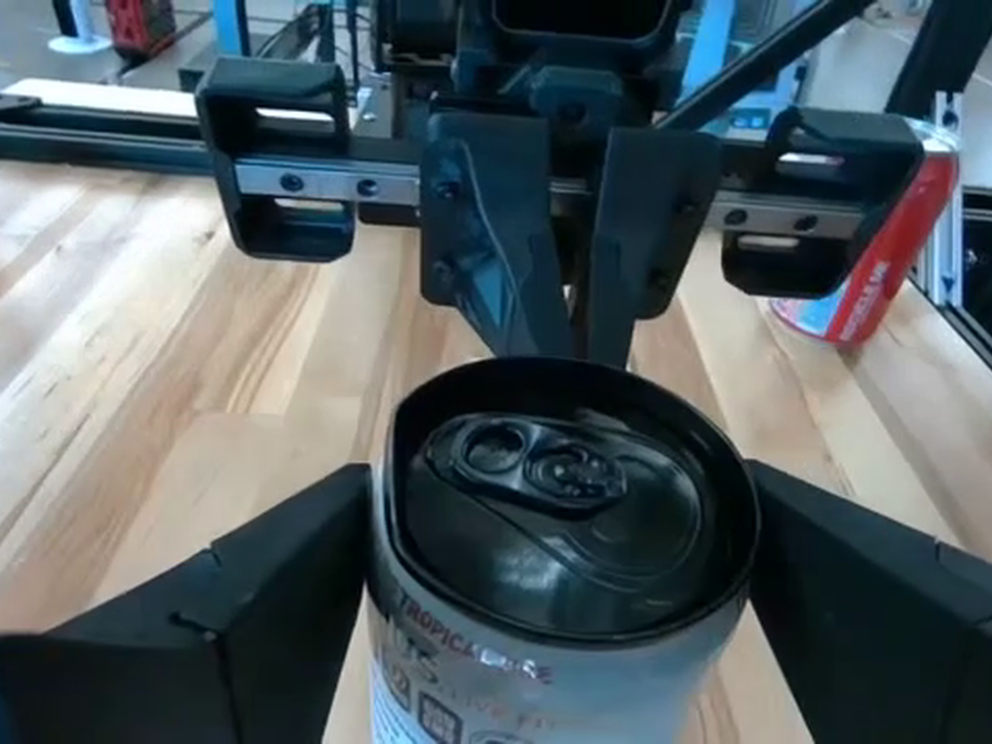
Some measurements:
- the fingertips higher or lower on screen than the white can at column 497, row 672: higher
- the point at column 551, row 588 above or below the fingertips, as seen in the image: below
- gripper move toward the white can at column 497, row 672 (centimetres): left: 1.0, down: 0.7, back: 3.2
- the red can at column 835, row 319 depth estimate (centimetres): 39.2
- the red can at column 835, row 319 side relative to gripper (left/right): right
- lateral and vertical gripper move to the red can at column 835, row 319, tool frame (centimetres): right: 19.0, down: 4.6
